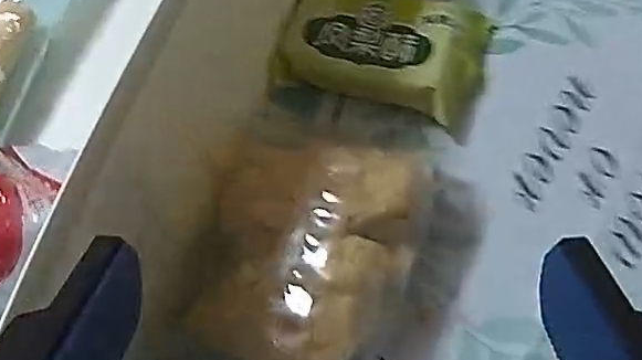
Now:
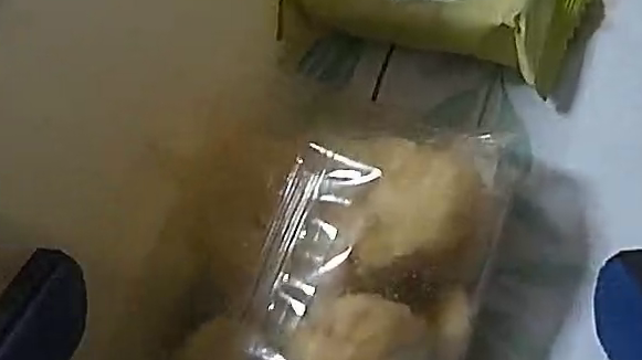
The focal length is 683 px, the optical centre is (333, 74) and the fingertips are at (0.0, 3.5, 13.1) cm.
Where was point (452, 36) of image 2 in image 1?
[390, 92]
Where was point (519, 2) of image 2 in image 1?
[436, 74]
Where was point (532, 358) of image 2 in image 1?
[446, 291]
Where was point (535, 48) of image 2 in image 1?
[445, 103]
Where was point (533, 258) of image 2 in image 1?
[444, 232]
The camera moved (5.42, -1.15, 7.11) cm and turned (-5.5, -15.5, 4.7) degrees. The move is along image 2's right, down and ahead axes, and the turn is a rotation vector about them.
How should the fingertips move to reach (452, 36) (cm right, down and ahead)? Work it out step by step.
Same point in image 1: (390, 92)
Lens distortion: small
Without the rotation = (390, 92) rotated by (5.5, 15.5, -4.7) degrees = (584, 12)
Parallax in x = 584 - 452 = 132 px
Pixels from centre = 584 - 333 = 251 px
Depth = (focal length * move right - pixels from centre * move ahead) / parallax = (683 * 5.42 - 251 * 7.11) / 132 = (3701.86 - 1784.61) / 132 = 1917.25 / 132 = 14.5 cm
Right of the camera = (x - centre x) * depth / focal length = (452 - 333) * 14.5 / 683 = 2.5 cm
Down from the camera = (y - centre y) * depth / focal length = (36 - 74) * 14.5 / 683 = -0.8 cm
From the fingertips = (right, down, depth) - fingertips = (2.5, -0.8, 14.5) - (0.0, 3.5, 13.1) = (2.5, -4.3, 1.4) cm
Is that point where the fingertips would close? no
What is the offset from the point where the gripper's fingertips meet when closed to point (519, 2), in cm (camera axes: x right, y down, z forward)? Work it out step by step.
Same point in image 1: (436, 74)
Lens distortion: small
Without the rotation = (436, 74) rotated by (5.5, 15.5, -4.7) degrees = (636, -12)
Parallax in x = 636 - 519 = 117 px
Pixels from centre = 636 - 333 = 303 px
Depth = (focal length * move right - pixels from centre * move ahead) / parallax = (683 * 5.42 - 303 * 7.11) / 117 = (3701.86 - 2154.33) / 117 = 1547.53 / 117 = 13.2 cm
Right of the camera = (x - centre x) * depth / focal length = (519 - 333) * 13.2 / 683 = 3.6 cm
Down from the camera = (y - centre y) * depth / focal length = (2 - 74) * 13.2 / 683 = -1.4 cm
From the fingertips = (right, down, depth) - fingertips = (3.6, -1.4, 13.2) - (0.0, 3.5, 13.1) = (3.6, -4.9, 0.1) cm
Is that point where the fingertips would close? no
